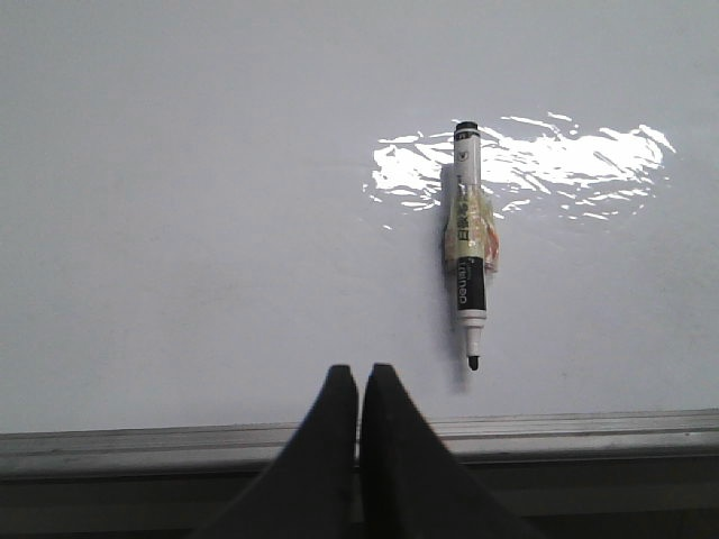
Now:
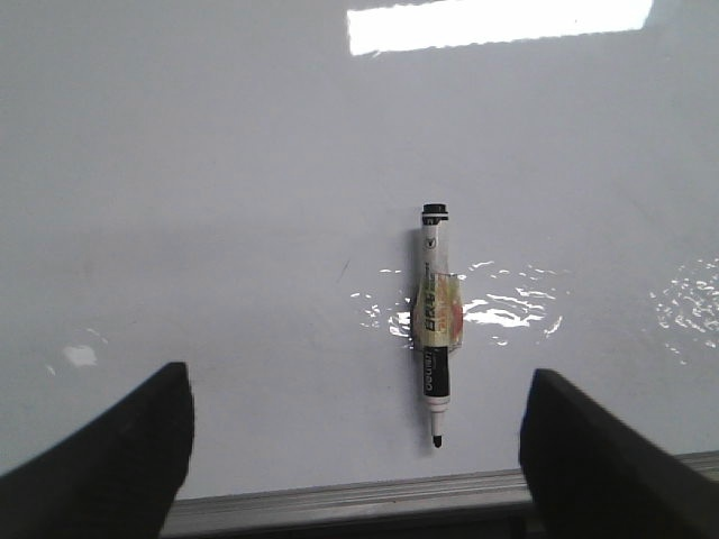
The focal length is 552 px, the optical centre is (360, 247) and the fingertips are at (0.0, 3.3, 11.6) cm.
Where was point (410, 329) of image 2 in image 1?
[442, 255]
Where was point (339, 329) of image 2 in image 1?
[366, 255]
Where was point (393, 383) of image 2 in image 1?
[424, 312]
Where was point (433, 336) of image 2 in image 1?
[467, 246]
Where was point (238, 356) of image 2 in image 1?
[259, 277]
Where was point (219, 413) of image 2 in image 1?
[234, 335]
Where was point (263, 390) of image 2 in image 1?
[282, 313]
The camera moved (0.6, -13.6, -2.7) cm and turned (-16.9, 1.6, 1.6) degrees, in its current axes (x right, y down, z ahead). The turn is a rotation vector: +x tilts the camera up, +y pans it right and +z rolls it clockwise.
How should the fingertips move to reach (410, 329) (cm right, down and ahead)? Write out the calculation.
Match in image 1: (442, 255)
Lens distortion: small
Corrected for the turn = (442, 255) rotated by (16.9, -1.6, -1.6) degrees = (427, 86)
Shift in y = 86 - 329 = -243 px
Pixels from centre = 86 - 247 = -161 px
Depth = (focal length * move down - pixels from centre * move ahead) / shift = (552 * (-13.6) - (-161) * (-2.7)) / (-243) = (-7507.2 - 434.7) / (-243) = -7941.9 / (-243) = 32.7 cm
Right of the camera = (x - centre x) * depth / focal length = (410 - 360) * 32.7 / 552 = 3.0 cm
Down from the camera = (y - centre y) * depth / focal length = (329 - 247) * 32.7 / 552 = 4.9 cm
From the fingertips = (right, down, depth) - fingertips = (3.0, 4.9, 32.7) - (0.0, 3.3, 11.6) = (3.0, 1.6, 21.1) cm
Is that point where the fingertips would close? no
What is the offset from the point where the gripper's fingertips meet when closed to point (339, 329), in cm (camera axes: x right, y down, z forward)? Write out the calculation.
Match in image 1: (366, 255)
Lens distortion: small
Corrected for the turn = (366, 255) rotated by (16.9, -1.6, -1.6) degrees = (348, 88)
Shift in y = 88 - 329 = -241 px
Pixels from centre = 88 - 247 = -159 px
Depth = (focal length * move down - pixels from centre * move ahead) / shift = (552 * (-13.6) - (-159) * (-2.7)) / (-241) = (-7507.2 - 429.3) / (-241) = -7936.5 / (-241) = 32.9 cm
Right of the camera = (x - centre x) * depth / focal length = (339 - 360) * 32.9 / 552 = -1.3 cm
Down from the camera = (y - centre y) * depth / focal length = (329 - 247) * 32.9 / 552 = 4.9 cm
From the fingertips = (right, down, depth) - fingertips = (-1.3, 4.9, 32.9) - (0.0, 3.3, 11.6) = (-1.3, 1.6, 21.3) cm
Is that point where the fingertips would close? no
